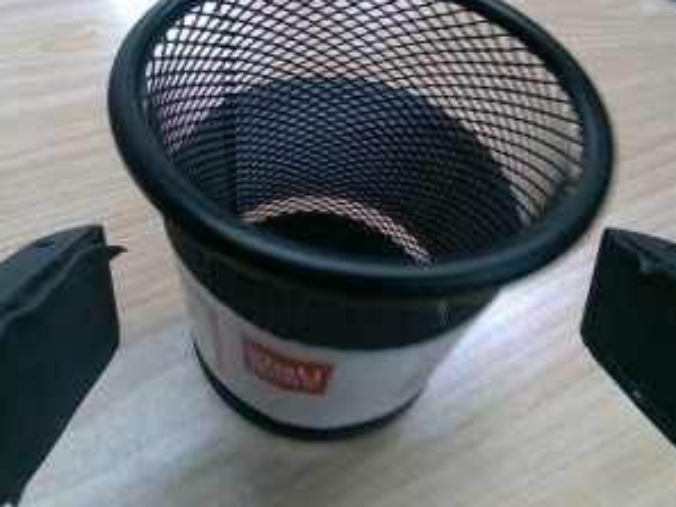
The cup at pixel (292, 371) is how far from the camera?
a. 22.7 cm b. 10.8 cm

b

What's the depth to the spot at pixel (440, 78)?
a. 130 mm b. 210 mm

a

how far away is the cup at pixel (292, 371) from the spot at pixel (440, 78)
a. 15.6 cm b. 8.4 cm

b

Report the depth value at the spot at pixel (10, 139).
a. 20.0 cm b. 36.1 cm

a

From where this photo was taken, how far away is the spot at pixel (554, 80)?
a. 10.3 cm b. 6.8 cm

a

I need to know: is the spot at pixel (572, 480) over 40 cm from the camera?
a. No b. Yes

a

